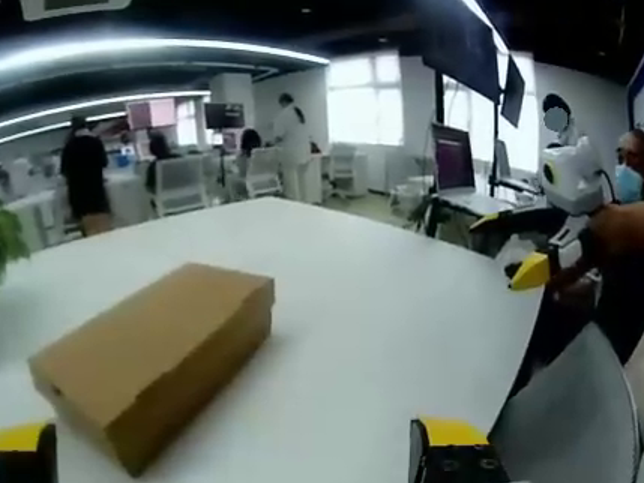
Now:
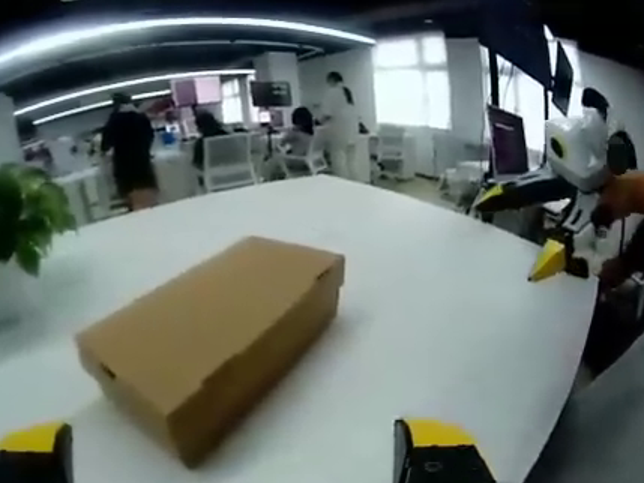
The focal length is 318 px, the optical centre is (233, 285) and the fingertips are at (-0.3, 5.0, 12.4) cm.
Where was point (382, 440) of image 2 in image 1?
[317, 446]
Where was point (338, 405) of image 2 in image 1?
[272, 416]
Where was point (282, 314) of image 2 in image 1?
[208, 335]
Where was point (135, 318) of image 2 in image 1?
[80, 342]
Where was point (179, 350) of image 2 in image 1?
[117, 369]
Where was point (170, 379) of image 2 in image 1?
[109, 395]
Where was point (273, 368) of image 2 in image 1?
[210, 383]
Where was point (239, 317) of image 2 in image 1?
[171, 338]
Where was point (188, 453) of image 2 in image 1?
[130, 464]
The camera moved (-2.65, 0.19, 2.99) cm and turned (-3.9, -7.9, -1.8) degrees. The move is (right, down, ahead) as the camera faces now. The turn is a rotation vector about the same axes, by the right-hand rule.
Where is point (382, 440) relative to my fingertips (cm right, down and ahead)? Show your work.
Match in image 1: (317, 446)
Lens distortion: too large to triangulate
Estimated depth ≈ 25.1 cm
Right of the camera ≈ 14.0 cm
Down from the camera ≈ 14.6 cm
Offset = (right, down, depth) − fingertips = (14.0, 14.6, 25.1) − (-0.3, 5.0, 12.4) = (14.3, 9.6, 12.7) cm
Between the fingers? no
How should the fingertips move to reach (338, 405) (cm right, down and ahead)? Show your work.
Match in image 1: (272, 416)
Lens distortion: too large to triangulate
Estimated depth ≈ 29.7 cm
Right of the camera ≈ 10.7 cm
Down from the camera ≈ 12.3 cm
Offset = (right, down, depth) − fingertips = (10.7, 12.3, 29.7) − (-0.3, 5.0, 12.4) = (11.0, 7.3, 17.3) cm
Between the fingers? no
